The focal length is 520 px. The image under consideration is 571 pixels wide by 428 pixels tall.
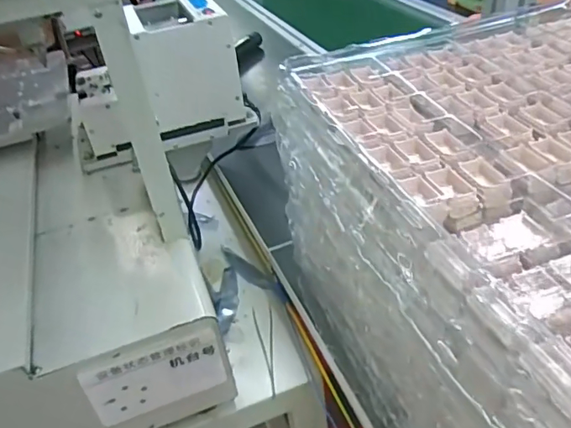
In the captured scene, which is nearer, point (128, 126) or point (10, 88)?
point (128, 126)

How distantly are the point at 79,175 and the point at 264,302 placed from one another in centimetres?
29.0

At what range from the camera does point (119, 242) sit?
1.839 feet

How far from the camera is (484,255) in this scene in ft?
0.981

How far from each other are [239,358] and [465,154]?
0.383 meters

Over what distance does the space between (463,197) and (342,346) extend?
216 millimetres

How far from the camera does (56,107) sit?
710 millimetres

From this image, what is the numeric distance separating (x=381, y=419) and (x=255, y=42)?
0.961m

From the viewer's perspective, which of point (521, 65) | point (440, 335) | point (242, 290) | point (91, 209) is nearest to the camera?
point (440, 335)

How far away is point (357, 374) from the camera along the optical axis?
449 millimetres

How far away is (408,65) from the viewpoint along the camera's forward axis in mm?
468

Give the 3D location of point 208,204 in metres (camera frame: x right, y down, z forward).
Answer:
(-0.125, -0.016, 0.843)

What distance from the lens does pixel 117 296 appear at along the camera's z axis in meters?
0.494

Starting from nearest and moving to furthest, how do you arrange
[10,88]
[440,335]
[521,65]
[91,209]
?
[440,335], [521,65], [91,209], [10,88]

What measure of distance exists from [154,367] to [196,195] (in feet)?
1.340

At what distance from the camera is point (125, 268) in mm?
528

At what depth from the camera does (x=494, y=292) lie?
0.909 feet

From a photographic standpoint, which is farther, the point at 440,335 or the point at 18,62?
the point at 18,62

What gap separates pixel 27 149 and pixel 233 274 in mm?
329

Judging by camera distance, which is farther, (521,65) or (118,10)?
(521,65)

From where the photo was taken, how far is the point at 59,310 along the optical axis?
482 mm

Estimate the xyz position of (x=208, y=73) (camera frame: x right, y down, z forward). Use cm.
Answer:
(-9.7, -17.7, 65.3)

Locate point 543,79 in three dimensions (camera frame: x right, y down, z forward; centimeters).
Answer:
(21.4, -11.1, 42.7)
